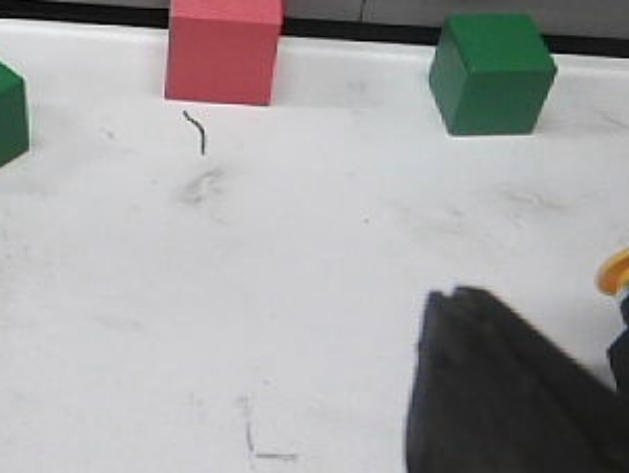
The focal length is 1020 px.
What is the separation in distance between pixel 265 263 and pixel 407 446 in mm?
378

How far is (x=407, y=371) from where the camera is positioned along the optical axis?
1.554ft

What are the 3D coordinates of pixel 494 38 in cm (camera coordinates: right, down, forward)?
(9.8, -10.8, 56.0)

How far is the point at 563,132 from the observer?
0.594 meters

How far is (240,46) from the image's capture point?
1.759ft

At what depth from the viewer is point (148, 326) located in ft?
1.533

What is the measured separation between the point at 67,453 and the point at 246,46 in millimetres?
229

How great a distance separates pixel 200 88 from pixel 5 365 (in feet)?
0.637

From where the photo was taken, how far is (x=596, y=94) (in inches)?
24.39

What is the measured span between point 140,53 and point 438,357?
0.502m

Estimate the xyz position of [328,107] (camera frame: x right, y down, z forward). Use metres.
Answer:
(0.008, -0.073, 0.579)

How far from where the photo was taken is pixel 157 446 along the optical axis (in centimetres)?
43.0

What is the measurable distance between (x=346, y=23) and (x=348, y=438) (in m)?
0.281

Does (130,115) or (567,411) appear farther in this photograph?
(130,115)

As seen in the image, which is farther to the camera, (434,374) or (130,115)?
(130,115)

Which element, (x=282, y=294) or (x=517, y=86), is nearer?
(x=282, y=294)

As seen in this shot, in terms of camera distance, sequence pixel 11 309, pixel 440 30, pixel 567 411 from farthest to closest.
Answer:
pixel 440 30 → pixel 11 309 → pixel 567 411

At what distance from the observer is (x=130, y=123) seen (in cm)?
54.8

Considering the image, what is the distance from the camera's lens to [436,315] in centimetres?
11.4

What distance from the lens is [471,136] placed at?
58.1 centimetres

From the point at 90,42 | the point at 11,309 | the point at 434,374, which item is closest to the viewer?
the point at 434,374

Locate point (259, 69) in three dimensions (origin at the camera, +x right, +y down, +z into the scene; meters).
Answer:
(-0.030, -0.090, 0.551)

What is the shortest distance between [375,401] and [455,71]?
0.643 ft
